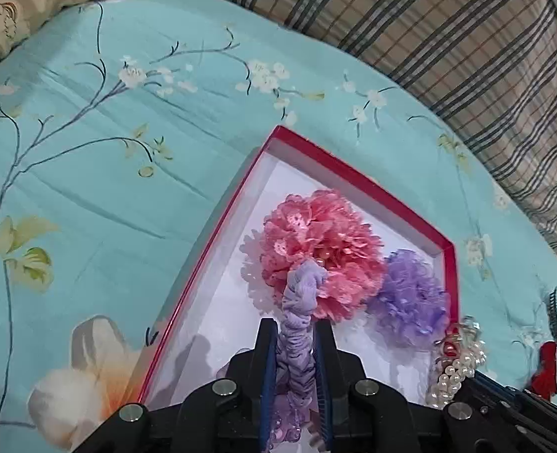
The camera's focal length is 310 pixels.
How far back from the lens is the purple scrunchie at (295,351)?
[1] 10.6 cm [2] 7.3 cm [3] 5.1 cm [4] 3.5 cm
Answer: 1
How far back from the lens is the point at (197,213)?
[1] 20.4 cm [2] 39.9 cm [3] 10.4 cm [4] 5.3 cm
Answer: 1
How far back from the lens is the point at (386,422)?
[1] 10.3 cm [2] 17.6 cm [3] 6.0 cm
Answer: 3
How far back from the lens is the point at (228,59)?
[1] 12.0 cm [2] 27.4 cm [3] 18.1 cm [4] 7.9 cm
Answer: 2
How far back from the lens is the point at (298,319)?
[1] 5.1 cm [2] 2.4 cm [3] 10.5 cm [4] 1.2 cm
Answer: 3
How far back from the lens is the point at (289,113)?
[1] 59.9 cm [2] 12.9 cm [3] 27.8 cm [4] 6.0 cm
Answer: 3
